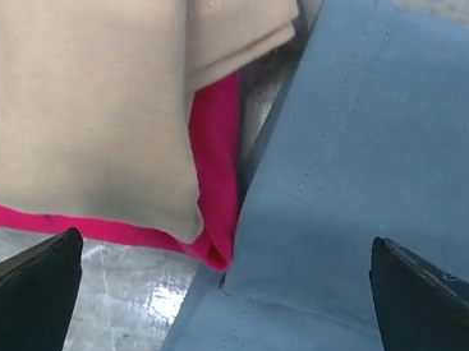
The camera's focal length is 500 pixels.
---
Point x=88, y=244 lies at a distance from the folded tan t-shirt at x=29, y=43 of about 9.7 centimeters.
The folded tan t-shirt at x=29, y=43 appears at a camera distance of 12.9 centimeters.
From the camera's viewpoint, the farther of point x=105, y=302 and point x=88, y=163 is point x=105, y=302.
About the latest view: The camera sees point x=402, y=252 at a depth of 12.6 centimeters.
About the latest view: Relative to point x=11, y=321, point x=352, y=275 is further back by 7.6 centimeters.
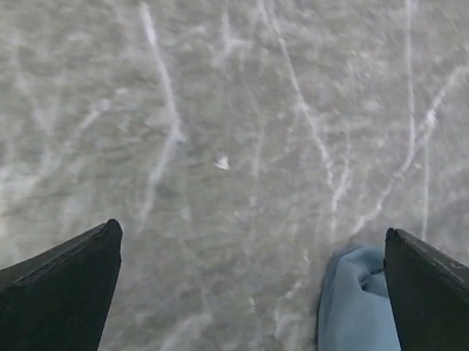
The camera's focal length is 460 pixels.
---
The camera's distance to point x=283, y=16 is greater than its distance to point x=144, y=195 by 6.9 centimeters.
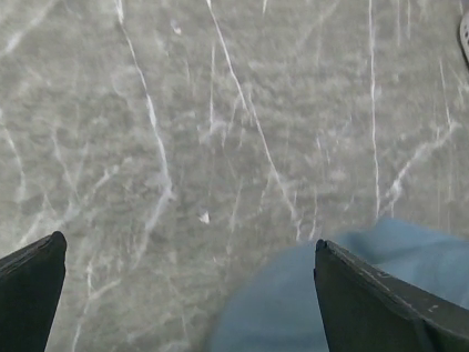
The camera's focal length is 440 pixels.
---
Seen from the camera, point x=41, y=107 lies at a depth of 36.7 centimeters.
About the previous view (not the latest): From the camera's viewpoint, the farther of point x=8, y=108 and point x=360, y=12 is point x=360, y=12.
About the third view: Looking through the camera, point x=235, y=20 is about 48.0 centimeters away.
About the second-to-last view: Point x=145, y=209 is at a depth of 31.3 centimeters.
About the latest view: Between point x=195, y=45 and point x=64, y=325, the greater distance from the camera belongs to point x=195, y=45.
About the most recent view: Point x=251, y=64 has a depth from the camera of 47.0 centimeters.
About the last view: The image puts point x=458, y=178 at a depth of 54.1 centimeters.
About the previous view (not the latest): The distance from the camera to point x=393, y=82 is 42.8 centimeters.
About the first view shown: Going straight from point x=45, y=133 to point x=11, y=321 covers 4.9 centimeters.
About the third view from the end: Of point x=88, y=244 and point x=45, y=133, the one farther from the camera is point x=88, y=244.
